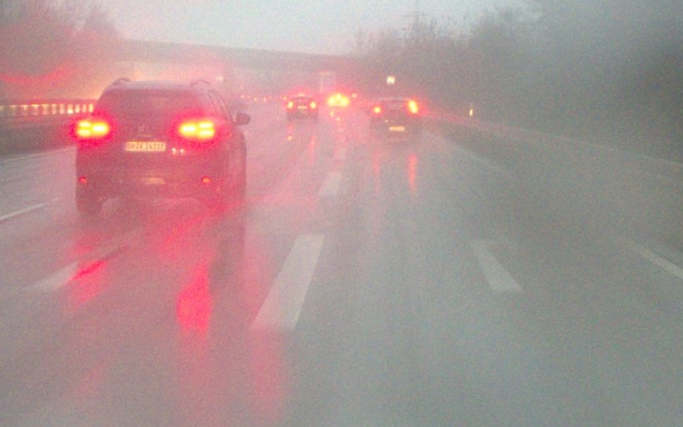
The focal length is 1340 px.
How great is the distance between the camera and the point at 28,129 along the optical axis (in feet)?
50.3

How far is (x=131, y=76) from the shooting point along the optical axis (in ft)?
50.1

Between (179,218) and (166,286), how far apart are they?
2.47 feet

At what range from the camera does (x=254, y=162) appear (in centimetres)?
1554

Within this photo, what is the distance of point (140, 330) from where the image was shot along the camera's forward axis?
1537cm

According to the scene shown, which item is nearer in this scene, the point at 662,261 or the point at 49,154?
the point at 662,261

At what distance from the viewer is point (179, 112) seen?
50.6 feet

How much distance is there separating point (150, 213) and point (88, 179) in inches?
31.2

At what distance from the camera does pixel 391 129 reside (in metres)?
41.5

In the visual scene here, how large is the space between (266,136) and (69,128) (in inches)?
87.1

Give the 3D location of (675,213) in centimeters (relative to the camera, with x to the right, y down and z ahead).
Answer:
(443, 0, 1753)

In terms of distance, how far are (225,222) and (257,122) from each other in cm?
114

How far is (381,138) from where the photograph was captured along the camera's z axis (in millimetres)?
41663

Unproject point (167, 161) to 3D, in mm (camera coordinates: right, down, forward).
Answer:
(-1970, -564, 15357)

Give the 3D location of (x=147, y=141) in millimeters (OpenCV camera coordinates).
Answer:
(-2193, -781, 15371)

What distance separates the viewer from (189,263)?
15316 millimetres

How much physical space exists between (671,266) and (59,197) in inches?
275

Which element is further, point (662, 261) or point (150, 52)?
point (150, 52)

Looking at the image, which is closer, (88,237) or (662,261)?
(662,261)

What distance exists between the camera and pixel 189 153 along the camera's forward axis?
50.4ft

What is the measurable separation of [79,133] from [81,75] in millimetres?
617
